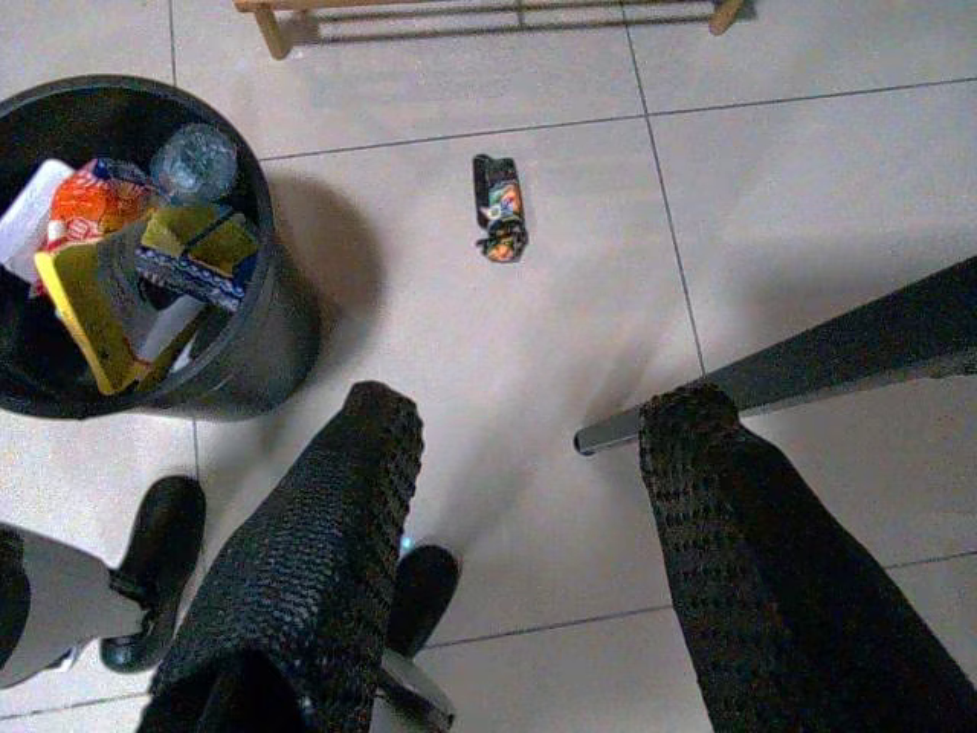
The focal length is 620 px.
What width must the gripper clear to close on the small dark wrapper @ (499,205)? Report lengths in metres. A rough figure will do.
0.05 metres
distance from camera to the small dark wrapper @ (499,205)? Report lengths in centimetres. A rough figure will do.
67 centimetres
